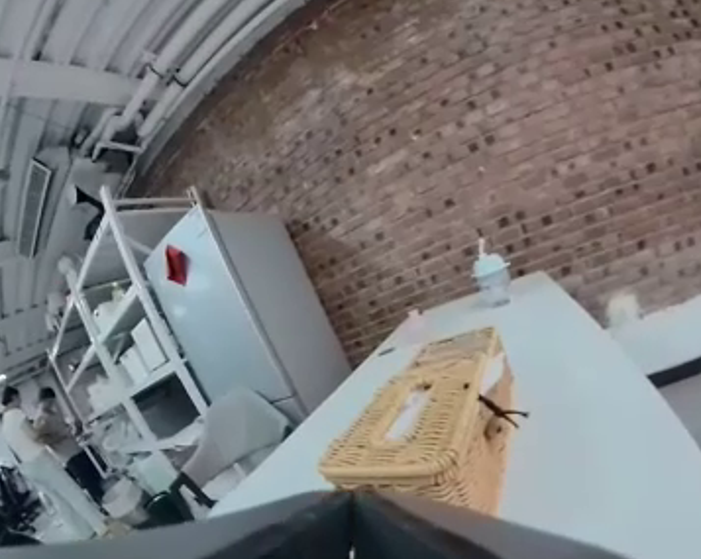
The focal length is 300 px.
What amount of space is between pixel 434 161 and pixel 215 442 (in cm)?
157.0

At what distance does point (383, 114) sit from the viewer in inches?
54.64

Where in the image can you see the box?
(423,420)

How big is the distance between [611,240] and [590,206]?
172mm

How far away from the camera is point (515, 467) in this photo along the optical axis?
9.26 inches

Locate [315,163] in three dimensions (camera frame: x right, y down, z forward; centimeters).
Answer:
(-18.6, -61.9, 157.1)

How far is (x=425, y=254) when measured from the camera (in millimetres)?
1411

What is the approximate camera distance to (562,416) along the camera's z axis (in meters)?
0.27

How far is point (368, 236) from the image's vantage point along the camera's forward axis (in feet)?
4.97

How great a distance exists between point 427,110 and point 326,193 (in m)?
0.63

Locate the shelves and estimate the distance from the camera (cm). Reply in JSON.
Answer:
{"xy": [150, 346], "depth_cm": 142.9}

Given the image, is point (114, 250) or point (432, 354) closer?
point (432, 354)

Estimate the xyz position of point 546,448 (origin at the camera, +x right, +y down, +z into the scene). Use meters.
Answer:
(0.205, 0.166, 0.239)

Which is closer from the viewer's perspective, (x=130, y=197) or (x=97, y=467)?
(x=130, y=197)

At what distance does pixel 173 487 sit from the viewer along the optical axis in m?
0.81

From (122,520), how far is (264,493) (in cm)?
237.7

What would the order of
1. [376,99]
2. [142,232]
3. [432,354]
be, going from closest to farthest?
1. [432,354]
2. [376,99]
3. [142,232]

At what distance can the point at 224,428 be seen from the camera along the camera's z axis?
3.583 feet

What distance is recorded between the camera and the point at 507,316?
28.62 inches
